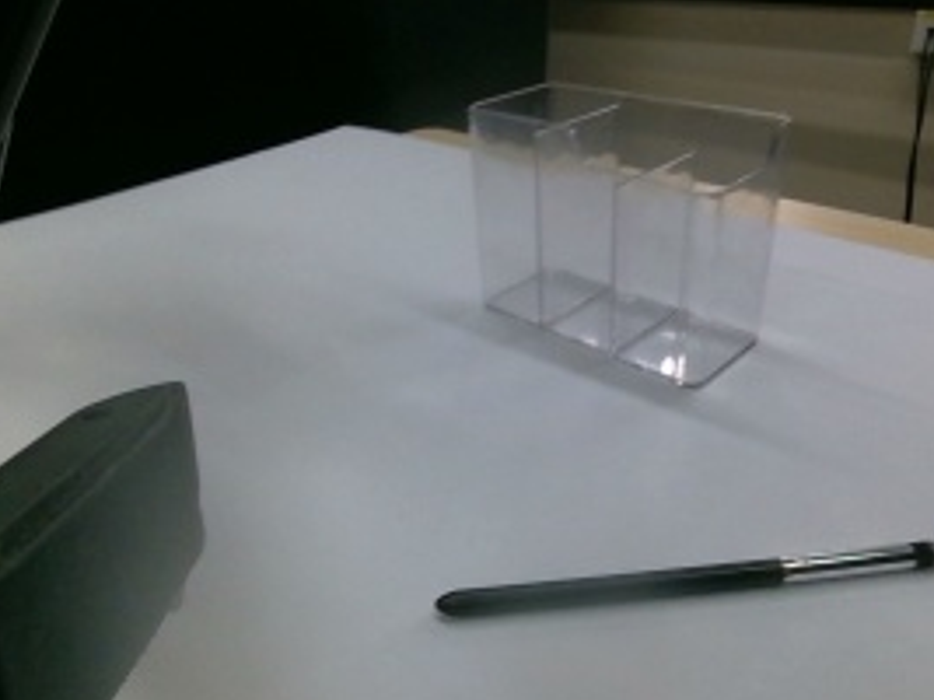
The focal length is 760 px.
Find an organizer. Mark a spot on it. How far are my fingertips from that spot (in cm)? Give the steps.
Where the fingertips would meet: at (558, 399), depth ≈ 11.2 cm
Organizer: at (627, 180), depth ≈ 29.3 cm
Forward = object depth - fingertip depth = 29.3 - 11.2 = 18.1 cm
Right of the fingertips ≈ 4.1 cm
Down from the fingertips ≈ -7.4 cm
Distance = √(forward² + right² + down²) = √(18.1² + 4.1² + (-7.4)²) = 20.0 cm
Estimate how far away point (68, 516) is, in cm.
6.3
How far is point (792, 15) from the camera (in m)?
1.397
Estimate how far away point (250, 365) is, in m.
0.351
